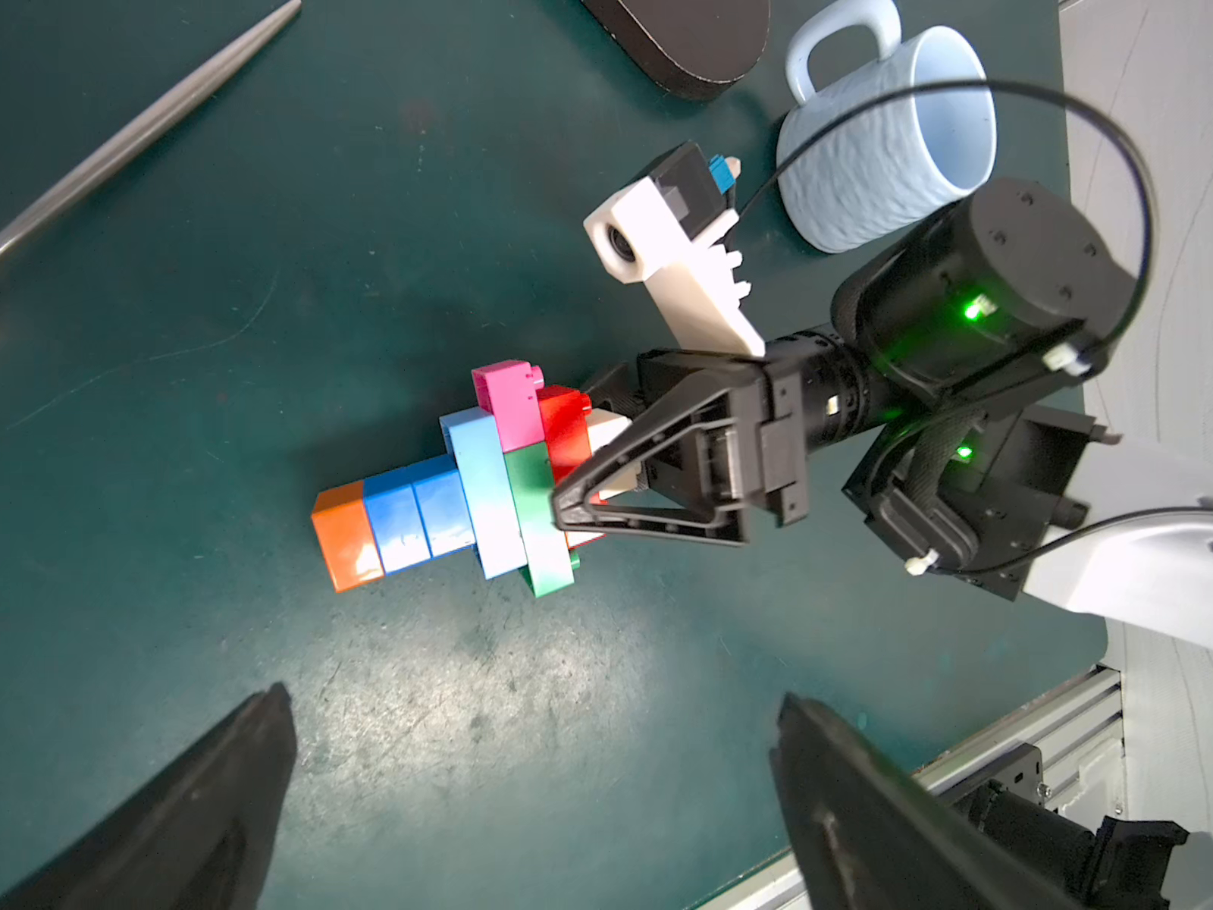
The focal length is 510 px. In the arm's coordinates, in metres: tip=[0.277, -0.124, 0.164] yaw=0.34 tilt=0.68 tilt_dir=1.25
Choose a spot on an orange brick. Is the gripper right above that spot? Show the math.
Orange brick: at (339, 513)
Going straight down, the gripper lands at: (389, 577)
Gap right in the picture: about -0.024 m
Gap up in the picture: about 0.030 m
Picture right, in the arm's axes = (cos(yaw), sin(yaw)) = (cos(0.34), sin(0.34)) = (0.943, 0.333)
Picture up, in the arm's axes = (-sin(yaw), cos(yaw)) = (-0.333, 0.943)
Move = gap right * picture right + gap up * picture up = -0.024 * (0.943, 0.333) + 0.030 * (-0.333, 0.943) = (-0.033, 0.020) m
Target = tip + move = (0.277, -0.124) + (-0.033, 0.020) = (0.244, -0.104) m
Distance to move = sqrt((-0.033)^2 + 0.020^2) = 0.039 m
Lined up (within 0.02 m)? 0.039 >= 0.02, so no
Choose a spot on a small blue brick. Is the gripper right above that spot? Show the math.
Small blue brick: at (470, 428)
Going straight down, the gripper lands at: (389, 577)
Gap right in the picture: about 0.023 m
Gap up in the picture: about 0.061 m
Picture right, in the arm's axes = (cos(yaw), sin(yaw)) = (cos(0.34), sin(0.34)) = (0.943, 0.333)
Picture up, in the arm's axes = (-sin(yaw), cos(yaw)) = (-0.333, 0.943)
Move = gap right * picture right + gap up * picture up = 0.023 * (0.943, 0.333) + 0.061 * (-0.333, 0.943) = (0.001, 0.065) m
Target = tip + move = (0.277, -0.124) + (0.001, 0.065) = (0.278, -0.059) m
Distance to move = sqrt(0.001^2 + 0.065^2) = 0.065 m
Lined up (within 0.02 m)? 0.065 >= 0.02, so no
